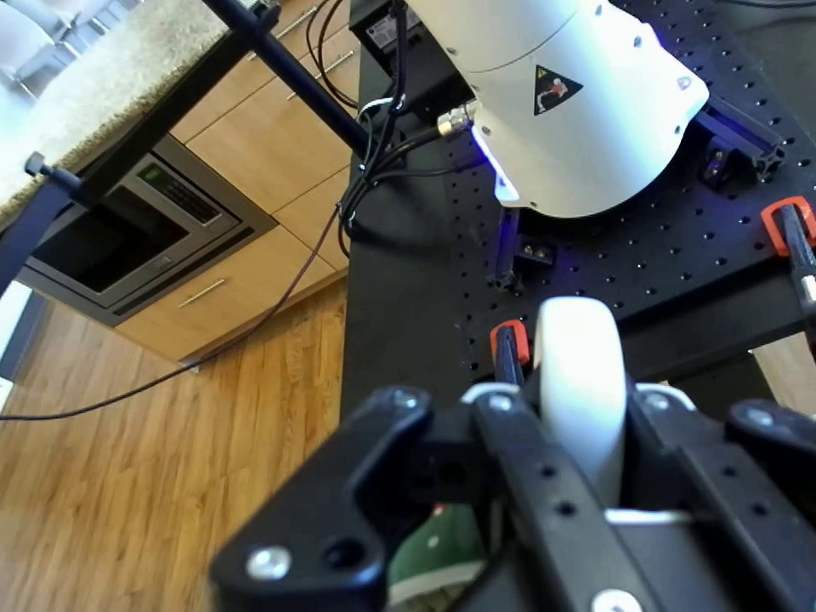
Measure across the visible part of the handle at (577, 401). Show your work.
Actual size ≈ 1.8 cm
Opposite edges: (540, 401), (626, 401)
Size in pixels = 626 - 540 = 86 px
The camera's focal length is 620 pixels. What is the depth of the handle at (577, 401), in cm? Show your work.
Depth = focal length · actual size / size in pixels = 620 · 1.8 / 86 = 13.0 cm
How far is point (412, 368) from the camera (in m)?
0.556
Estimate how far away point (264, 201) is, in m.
1.818
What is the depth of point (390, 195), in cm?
72.8
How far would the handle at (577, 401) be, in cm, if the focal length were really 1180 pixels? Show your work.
Depth = focal length · actual size / size in pixels = 1180 · 1.8 / 86 = 24.7 cm
